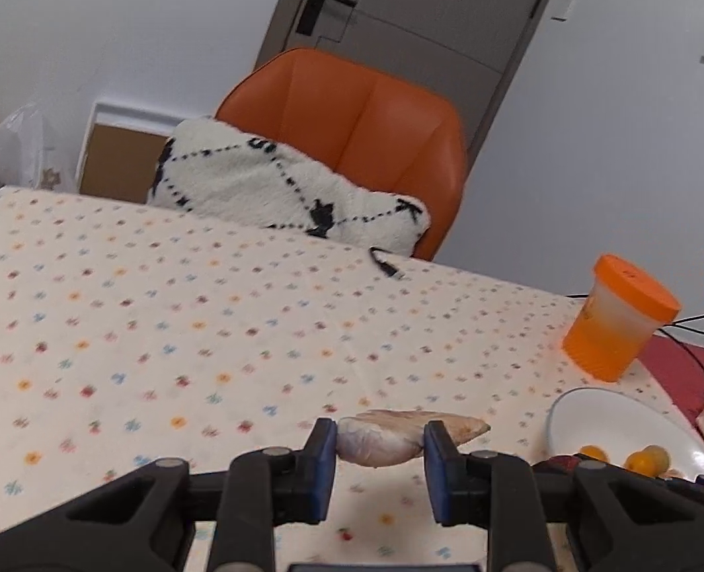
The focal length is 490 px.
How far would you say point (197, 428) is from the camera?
23.7cm

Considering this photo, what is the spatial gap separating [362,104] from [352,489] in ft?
2.595

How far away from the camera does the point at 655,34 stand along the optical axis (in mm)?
1031

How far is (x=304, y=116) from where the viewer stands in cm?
87.1

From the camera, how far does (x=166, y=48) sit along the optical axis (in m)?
1.337

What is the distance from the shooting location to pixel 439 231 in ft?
2.747

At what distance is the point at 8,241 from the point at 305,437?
26.6 cm

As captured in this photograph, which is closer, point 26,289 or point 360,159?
point 26,289

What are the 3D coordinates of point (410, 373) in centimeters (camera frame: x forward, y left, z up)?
(34.6, -4.2, -6.3)

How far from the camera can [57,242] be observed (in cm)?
32.6

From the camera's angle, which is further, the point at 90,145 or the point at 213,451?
the point at 90,145

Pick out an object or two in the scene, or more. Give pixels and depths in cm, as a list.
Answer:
- pale peeled citrus segment (408, 434): 15.4 cm
- white plate (606, 416): 33.2 cm
- dotted tablecloth (123, 324): 28.2 cm

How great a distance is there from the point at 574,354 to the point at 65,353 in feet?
1.453

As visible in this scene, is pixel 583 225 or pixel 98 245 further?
pixel 583 225

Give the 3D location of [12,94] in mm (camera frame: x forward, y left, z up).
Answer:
(1244, 1121, 641)

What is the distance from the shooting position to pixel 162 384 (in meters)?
0.253

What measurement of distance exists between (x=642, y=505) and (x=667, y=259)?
3.699 ft

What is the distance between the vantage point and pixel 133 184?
4.669 ft
